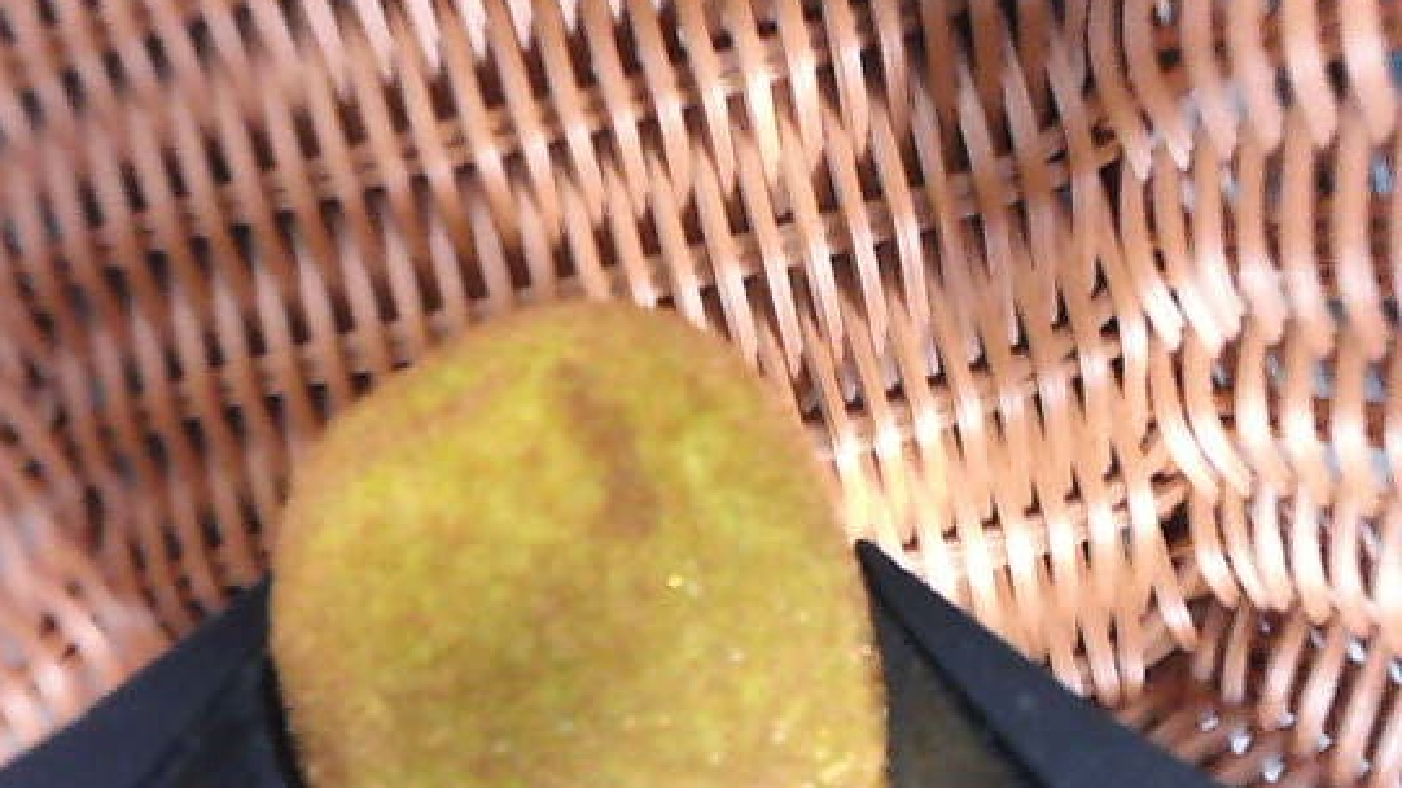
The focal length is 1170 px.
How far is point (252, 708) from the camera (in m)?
0.096
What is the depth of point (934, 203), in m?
0.139
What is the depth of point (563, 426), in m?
0.095
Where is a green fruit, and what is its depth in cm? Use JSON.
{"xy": [576, 657], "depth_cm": 8.9}
